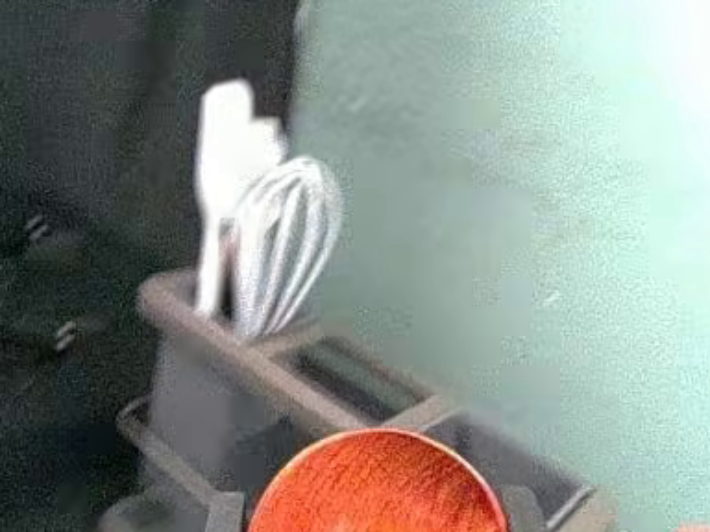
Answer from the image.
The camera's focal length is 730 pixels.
Q: Not the pixel distance, the real one: how far is the point at x=535, y=76 from the point at x=108, y=427?
A: approx. 22.7 inches
Q: Need depth of the point at x=494, y=466 from the camera.
A: approx. 12.2 inches
Q: How far back from the lens is the point at x=479, y=429?
A: approx. 12.4 inches
Q: Guess how far the point at x=63, y=444 is from the lens.
A: approx. 18.5 inches
Q: When you look at this photo, can you tell me which of the two, the point at x=108, y=427 or the point at x=570, y=490, is positioned farther away from the camera that took it?
A: the point at x=108, y=427
